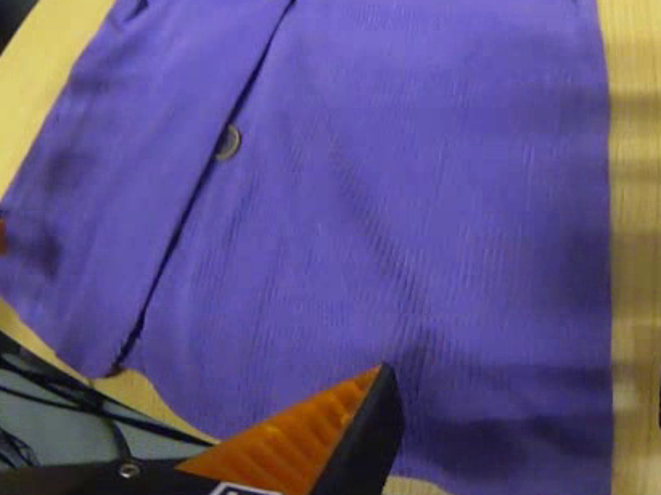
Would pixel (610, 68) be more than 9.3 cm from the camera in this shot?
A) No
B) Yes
B

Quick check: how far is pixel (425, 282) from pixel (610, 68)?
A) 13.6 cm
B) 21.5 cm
A

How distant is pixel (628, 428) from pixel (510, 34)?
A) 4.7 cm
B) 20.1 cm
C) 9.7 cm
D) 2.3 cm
B

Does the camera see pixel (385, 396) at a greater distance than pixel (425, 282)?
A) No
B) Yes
A

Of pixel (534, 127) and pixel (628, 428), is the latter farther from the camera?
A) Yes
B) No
B

